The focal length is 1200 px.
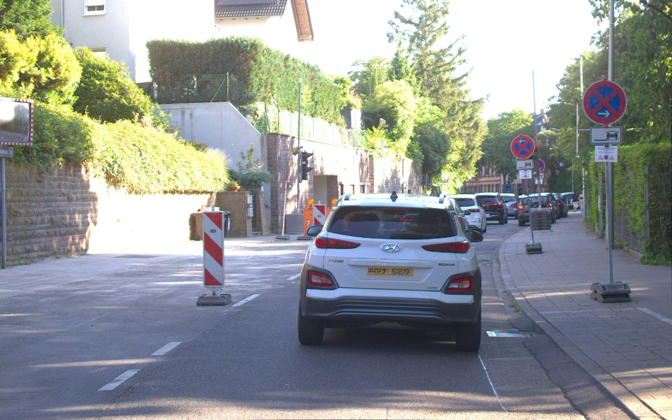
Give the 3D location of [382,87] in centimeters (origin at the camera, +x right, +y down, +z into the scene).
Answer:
(307, -746, 7599)

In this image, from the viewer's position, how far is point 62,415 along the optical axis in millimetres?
8242

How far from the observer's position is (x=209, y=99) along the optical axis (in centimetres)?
4779

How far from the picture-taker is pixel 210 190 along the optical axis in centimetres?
4001

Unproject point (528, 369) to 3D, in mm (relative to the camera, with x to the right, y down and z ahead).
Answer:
(1768, 1478, 10883)

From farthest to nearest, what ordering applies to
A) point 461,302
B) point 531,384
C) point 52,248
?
1. point 52,248
2. point 461,302
3. point 531,384

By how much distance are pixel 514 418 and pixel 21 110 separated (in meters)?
17.5

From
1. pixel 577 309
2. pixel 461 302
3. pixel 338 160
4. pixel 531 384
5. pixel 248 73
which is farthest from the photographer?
pixel 338 160

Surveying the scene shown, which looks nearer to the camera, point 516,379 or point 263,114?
point 516,379

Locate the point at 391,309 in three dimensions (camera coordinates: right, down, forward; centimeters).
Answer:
(53, 94, 1099)

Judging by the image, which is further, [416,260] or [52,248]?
[52,248]

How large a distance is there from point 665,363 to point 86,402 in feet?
16.3

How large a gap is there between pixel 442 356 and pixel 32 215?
52.1 feet

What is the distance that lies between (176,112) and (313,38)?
1252 inches

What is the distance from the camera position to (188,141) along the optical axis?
39.4 metres

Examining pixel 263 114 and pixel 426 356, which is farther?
pixel 263 114

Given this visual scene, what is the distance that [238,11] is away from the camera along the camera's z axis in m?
68.0

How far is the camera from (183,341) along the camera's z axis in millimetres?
12381

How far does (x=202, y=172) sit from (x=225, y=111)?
951 cm

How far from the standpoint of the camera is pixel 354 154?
58044 mm

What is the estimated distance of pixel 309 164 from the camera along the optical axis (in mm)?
47261

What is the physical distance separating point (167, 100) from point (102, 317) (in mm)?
34153

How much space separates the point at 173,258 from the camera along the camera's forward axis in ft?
91.0
